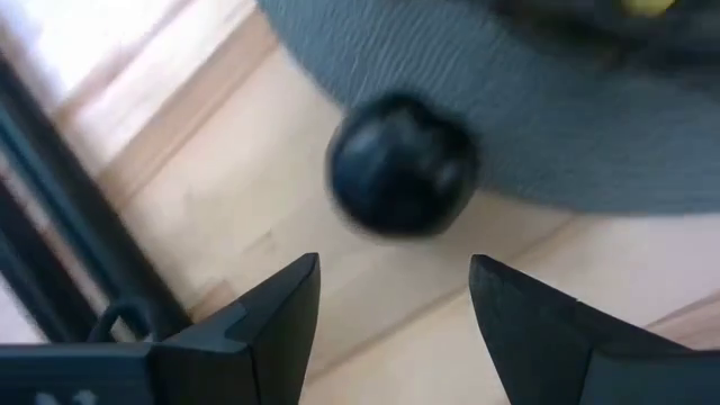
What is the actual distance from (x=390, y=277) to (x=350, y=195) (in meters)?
0.060

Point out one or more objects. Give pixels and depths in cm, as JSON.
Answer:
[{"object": "dark round fruit", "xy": [403, 167], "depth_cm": 12.0}]

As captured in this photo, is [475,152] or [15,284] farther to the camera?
[15,284]

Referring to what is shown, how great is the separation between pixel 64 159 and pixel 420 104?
0.633 ft

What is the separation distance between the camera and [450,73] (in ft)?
0.467

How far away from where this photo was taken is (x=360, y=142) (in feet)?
0.402

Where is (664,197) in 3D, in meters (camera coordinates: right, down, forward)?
(0.118, -0.003, 0.141)

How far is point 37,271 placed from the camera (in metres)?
0.195

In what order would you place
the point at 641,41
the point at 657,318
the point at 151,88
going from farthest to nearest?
the point at 151,88
the point at 657,318
the point at 641,41

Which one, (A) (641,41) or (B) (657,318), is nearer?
(A) (641,41)

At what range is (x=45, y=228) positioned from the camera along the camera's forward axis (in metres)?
0.204

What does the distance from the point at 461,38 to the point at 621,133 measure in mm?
71

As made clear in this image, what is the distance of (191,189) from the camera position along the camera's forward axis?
0.186 metres

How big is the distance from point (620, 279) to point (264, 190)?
0.161 m

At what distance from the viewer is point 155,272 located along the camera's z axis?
0.643 ft

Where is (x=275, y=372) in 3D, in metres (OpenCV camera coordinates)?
(-0.016, 0.031, 0.067)

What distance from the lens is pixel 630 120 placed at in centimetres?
13.6

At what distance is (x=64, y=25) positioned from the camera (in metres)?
0.190
